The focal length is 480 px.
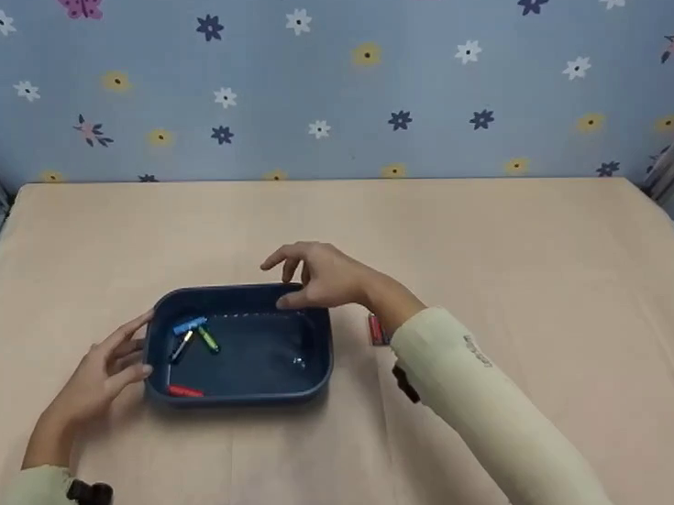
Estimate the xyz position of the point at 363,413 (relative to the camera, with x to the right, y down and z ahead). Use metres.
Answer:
(0.032, 0.210, 0.640)

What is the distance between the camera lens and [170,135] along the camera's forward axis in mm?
794

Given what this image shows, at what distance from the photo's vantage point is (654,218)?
2.842ft

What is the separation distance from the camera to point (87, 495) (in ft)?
1.664

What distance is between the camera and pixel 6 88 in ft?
2.276

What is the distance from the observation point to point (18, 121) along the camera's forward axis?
0.743 metres

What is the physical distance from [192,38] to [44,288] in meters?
0.445

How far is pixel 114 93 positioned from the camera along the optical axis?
725 millimetres

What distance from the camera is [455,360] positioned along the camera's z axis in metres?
0.455

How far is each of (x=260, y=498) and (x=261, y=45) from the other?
605 millimetres

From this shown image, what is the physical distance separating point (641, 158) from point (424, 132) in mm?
390

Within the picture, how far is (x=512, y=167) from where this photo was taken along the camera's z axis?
0.903 metres

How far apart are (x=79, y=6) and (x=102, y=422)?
1.845 ft

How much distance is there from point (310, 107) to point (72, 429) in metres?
0.569

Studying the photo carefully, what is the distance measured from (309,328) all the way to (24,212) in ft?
1.812

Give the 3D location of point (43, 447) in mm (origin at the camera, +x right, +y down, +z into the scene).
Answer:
(-322, 216, 495)

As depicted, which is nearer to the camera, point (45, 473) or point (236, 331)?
point (45, 473)

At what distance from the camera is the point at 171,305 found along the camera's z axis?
0.695 m

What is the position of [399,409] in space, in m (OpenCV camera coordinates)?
(0.080, 0.205, 0.649)
